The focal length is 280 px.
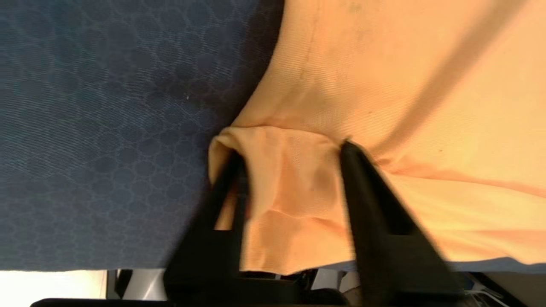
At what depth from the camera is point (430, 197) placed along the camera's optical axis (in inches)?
6.62

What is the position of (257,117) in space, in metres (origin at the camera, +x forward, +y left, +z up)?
(0.109, 0.007, 0.016)

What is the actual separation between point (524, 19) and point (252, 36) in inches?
4.93

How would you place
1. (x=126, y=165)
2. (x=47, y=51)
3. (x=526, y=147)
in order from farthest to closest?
1. (x=526, y=147)
2. (x=126, y=165)
3. (x=47, y=51)

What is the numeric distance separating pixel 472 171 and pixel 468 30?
0.298 feet

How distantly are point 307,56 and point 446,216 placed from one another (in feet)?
0.491

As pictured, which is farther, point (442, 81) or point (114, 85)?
point (442, 81)

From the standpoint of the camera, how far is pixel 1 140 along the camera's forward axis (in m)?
0.085

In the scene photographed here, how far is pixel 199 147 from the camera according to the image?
10.8cm

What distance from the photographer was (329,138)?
12.8cm

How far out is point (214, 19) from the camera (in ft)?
0.284

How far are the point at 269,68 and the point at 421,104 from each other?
8.0 centimetres

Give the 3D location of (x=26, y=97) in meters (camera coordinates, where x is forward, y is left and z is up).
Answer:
(0.083, 0.074, 0.018)

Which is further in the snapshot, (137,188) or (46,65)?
(137,188)

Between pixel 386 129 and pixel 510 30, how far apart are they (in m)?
0.069

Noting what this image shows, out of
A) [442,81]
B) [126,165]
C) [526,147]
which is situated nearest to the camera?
[126,165]

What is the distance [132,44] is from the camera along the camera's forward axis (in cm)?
8.5

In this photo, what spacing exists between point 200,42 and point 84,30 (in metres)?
0.033

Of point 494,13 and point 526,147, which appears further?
point 526,147

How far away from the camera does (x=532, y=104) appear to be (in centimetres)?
16.0

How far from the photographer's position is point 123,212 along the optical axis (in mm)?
112

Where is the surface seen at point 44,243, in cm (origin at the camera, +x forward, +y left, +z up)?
(11.7, 9.7, -3.6)

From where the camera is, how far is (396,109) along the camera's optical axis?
13.0cm
